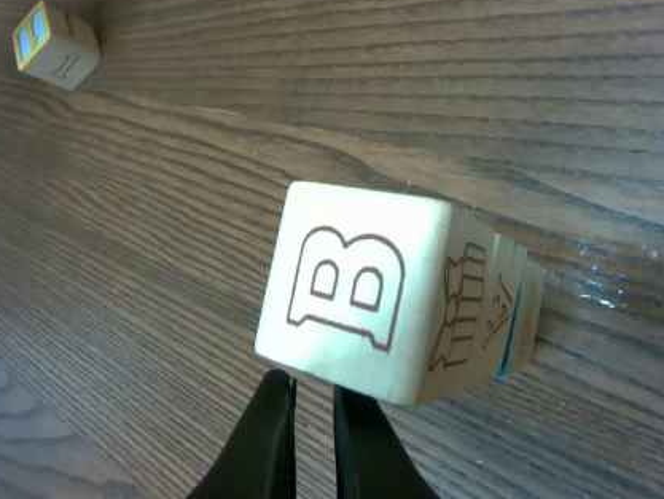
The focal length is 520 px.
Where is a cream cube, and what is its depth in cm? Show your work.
Position in the image: (54, 37)
Edges: (42, 79), (71, 15)
Span in the image = sqrt((71 - 42)^2 + (79 - 15)^2) = 70 px
Actual span ≈ 3.8 cm
Depth = focal length * actual span / span in the image = 520 * 3.8 / 70 = 28.2 cm
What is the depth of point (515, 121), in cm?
16.3
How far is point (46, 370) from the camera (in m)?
0.263
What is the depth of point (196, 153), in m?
0.235
